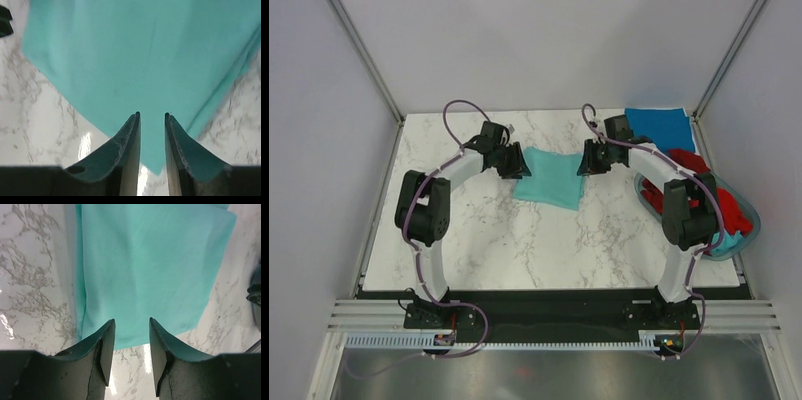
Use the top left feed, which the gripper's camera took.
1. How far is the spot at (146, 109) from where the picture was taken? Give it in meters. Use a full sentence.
The distance from the camera to the spot at (146, 109) is 0.258 meters.
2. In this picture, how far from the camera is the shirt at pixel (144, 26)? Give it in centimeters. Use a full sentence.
The depth of the shirt at pixel (144, 26) is 23.4 centimeters.
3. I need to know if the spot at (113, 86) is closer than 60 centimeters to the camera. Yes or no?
yes
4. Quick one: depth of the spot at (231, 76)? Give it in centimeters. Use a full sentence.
The range from the camera to the spot at (231, 76) is 20.1 centimeters.
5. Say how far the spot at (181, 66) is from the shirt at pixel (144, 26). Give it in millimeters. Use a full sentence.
The distance of the spot at (181, 66) from the shirt at pixel (144, 26) is about 52 millimeters.
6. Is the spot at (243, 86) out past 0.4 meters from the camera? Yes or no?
no
